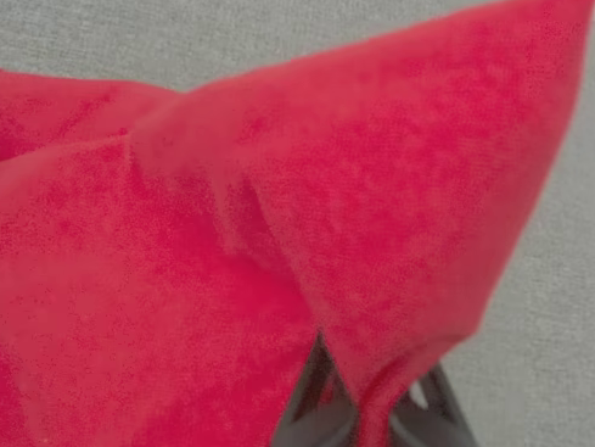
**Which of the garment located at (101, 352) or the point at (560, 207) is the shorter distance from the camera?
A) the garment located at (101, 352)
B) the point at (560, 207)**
A

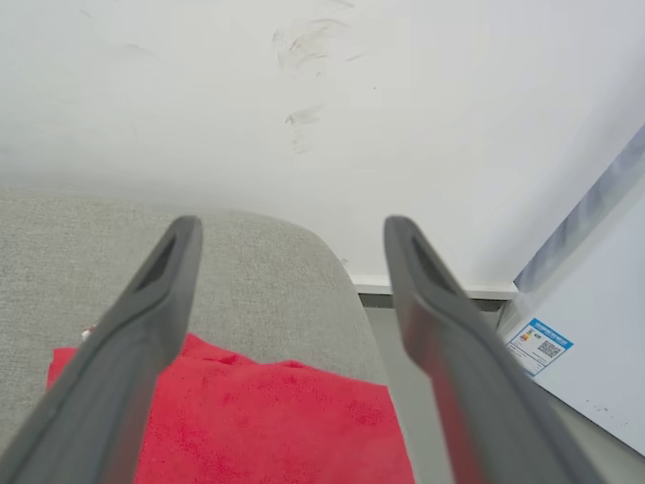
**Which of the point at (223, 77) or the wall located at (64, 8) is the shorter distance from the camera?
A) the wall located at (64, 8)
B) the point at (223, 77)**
A

